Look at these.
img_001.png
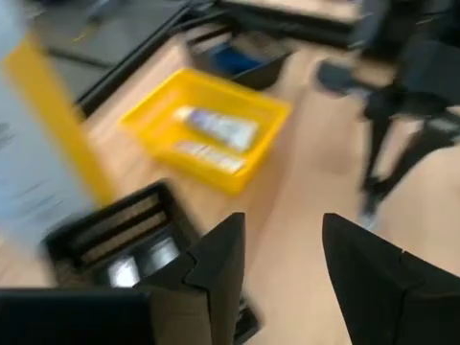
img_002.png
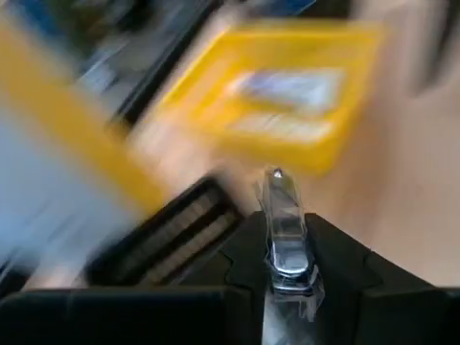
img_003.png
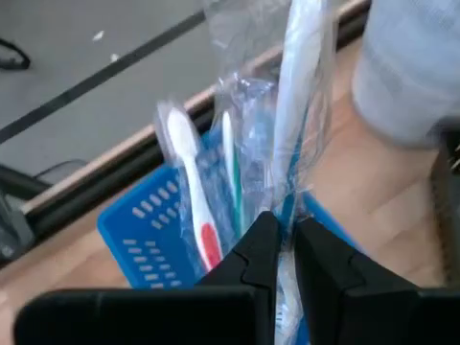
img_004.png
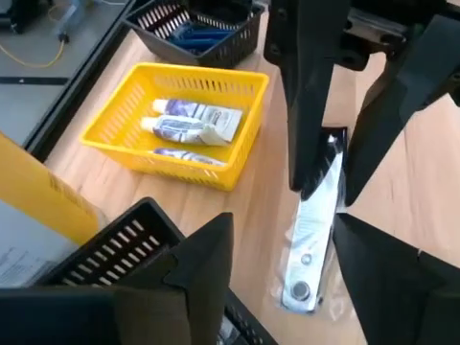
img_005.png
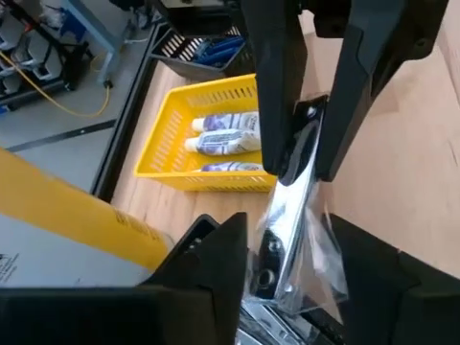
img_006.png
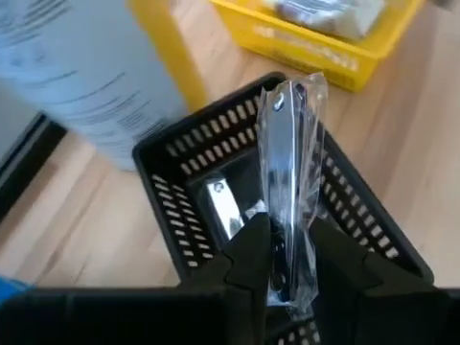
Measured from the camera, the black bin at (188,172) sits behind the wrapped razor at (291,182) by 5.2 in.
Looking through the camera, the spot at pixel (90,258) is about 9.6 in away.
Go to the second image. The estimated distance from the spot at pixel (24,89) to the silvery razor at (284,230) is 5.8 in.
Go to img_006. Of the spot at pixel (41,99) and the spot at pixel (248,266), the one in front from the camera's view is the spot at pixel (248,266).
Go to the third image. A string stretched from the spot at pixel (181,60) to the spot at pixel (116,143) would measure 18.2 in.
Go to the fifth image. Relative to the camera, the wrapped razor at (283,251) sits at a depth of 3.4 in.
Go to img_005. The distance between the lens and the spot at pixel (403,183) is 9.4 in.
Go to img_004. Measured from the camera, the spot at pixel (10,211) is 7.9 in away.
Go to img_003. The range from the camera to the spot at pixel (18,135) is 55.3 in.
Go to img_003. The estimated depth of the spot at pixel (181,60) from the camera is 54.7 in.
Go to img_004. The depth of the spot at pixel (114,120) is 12.6 in.
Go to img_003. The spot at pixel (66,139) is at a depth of 53.1 in.
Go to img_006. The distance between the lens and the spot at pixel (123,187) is 10.3 in.
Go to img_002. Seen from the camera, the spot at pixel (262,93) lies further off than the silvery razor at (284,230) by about 7.4 in.
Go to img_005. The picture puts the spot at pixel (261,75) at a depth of 4.4 in.
